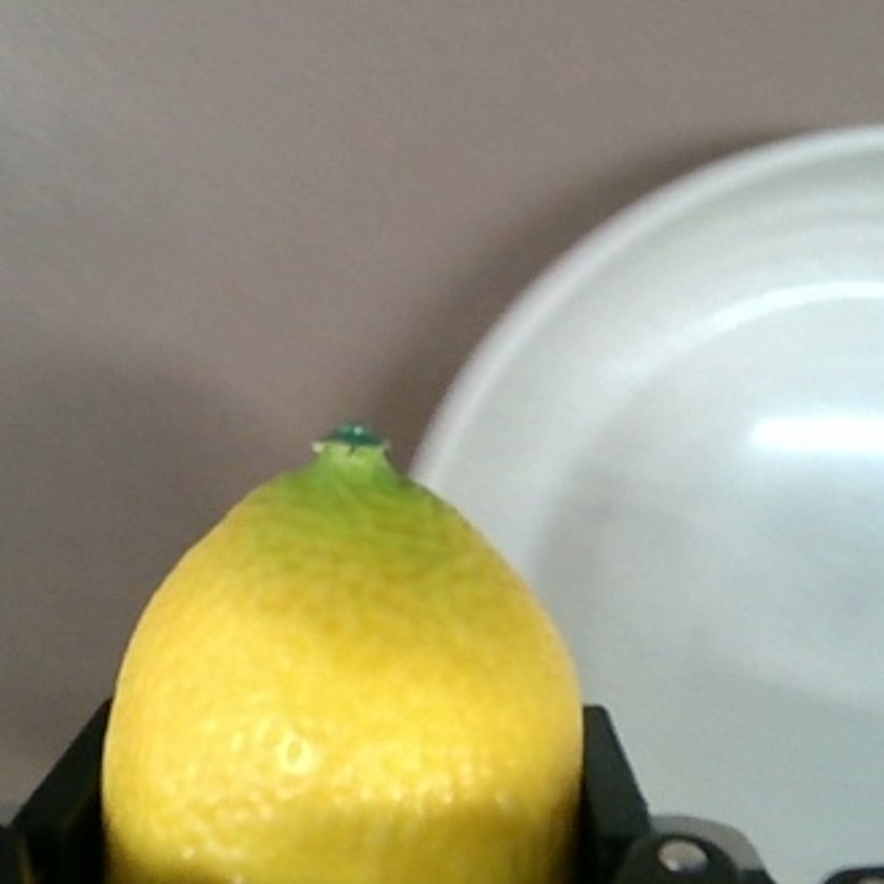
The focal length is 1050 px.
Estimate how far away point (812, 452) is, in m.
0.213
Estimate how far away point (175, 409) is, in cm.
21.4
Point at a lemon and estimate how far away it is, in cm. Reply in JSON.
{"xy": [342, 759], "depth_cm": 10.9}
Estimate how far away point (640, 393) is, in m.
0.208
